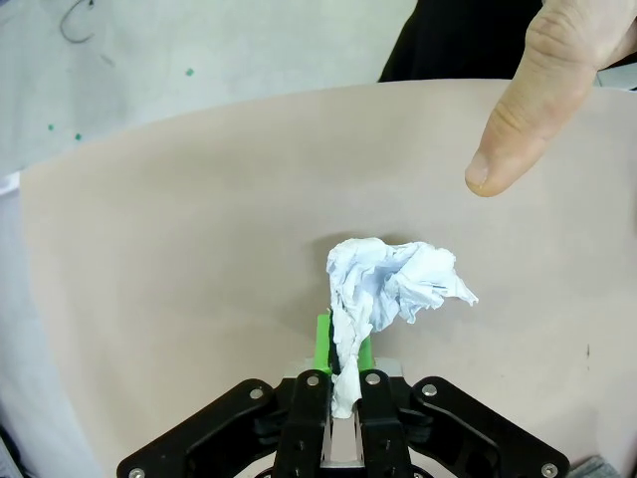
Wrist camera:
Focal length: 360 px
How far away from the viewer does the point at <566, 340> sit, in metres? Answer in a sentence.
The point at <566, 340> is at a depth of 0.180 metres.
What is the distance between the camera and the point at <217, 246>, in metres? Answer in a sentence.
From where the picture was taken, the point at <217, 246> is about 0.159 metres away.
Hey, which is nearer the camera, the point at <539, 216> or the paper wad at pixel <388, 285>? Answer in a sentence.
Comparing the point at <539, 216> and the paper wad at pixel <388, 285>, the smaller distance from the camera belongs to the paper wad at pixel <388, 285>.
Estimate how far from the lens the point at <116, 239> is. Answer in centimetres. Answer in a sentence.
In camera coordinates, the point at <116, 239> has a depth of 15.5 centimetres.
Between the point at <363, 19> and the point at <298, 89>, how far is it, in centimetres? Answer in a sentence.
The point at <298, 89> and the point at <363, 19> are 33.3 centimetres apart.
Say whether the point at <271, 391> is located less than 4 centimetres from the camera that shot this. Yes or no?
no
